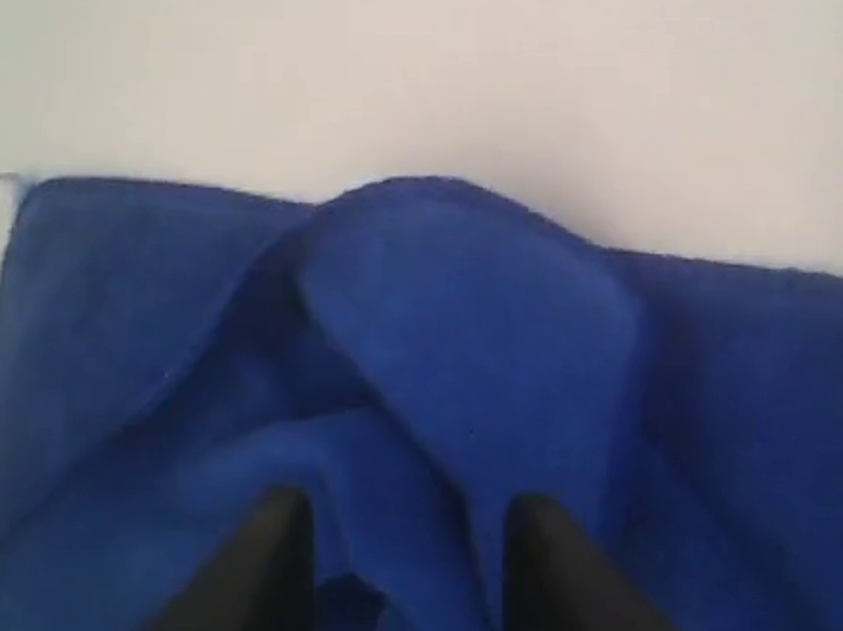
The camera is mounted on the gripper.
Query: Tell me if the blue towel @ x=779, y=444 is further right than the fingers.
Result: yes
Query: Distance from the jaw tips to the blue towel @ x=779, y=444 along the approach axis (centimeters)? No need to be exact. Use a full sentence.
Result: Along the gripper's pointing direction, the blue towel @ x=779, y=444 lies ahead of the fingertips by 6 cm.
